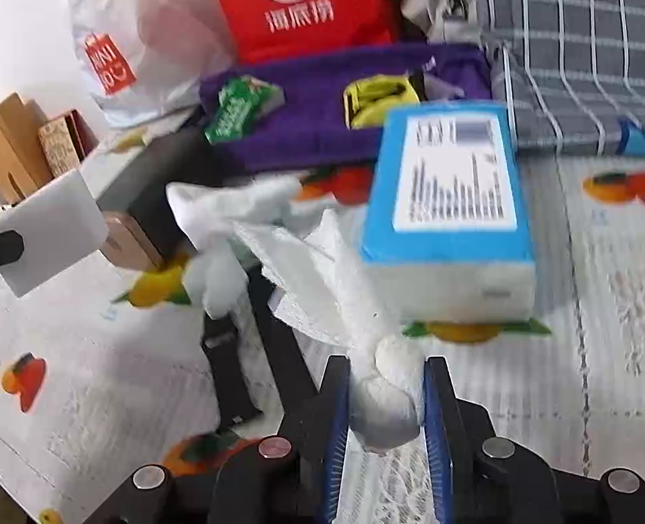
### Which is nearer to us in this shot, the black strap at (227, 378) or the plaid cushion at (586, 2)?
The black strap.

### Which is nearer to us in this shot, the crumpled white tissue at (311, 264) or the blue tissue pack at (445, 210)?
The crumpled white tissue.

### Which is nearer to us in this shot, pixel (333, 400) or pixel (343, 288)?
Pixel (333, 400).

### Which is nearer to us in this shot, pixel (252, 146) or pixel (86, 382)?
Pixel (86, 382).

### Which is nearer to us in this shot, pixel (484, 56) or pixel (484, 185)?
Pixel (484, 185).

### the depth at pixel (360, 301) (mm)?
133 mm.

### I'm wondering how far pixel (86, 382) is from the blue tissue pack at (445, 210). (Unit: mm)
289 mm.

